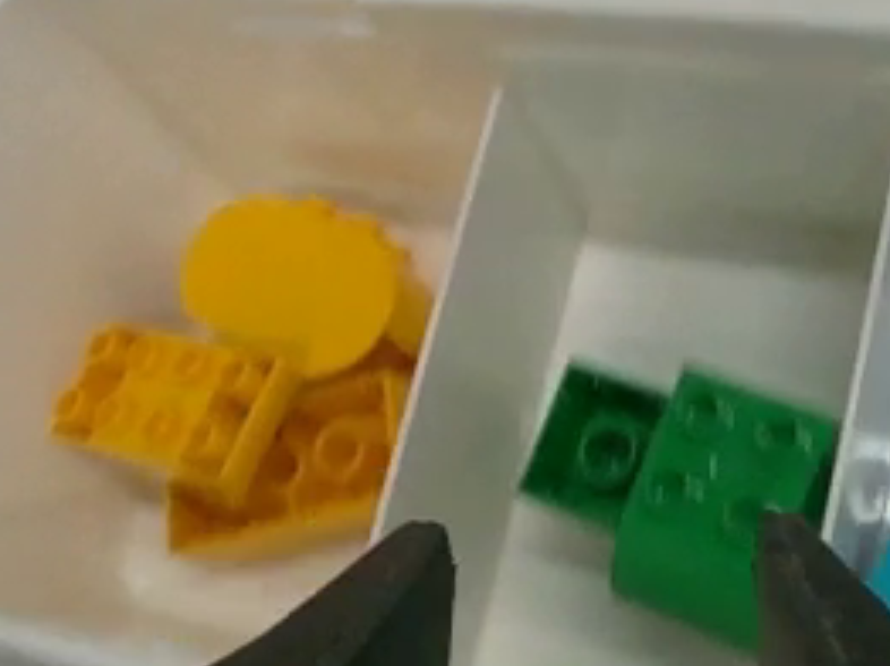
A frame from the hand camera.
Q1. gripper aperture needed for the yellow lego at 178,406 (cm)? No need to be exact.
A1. 3 cm.

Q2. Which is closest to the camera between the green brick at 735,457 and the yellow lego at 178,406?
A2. The green brick.

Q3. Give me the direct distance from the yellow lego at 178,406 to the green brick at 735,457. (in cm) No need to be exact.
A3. 14 cm.

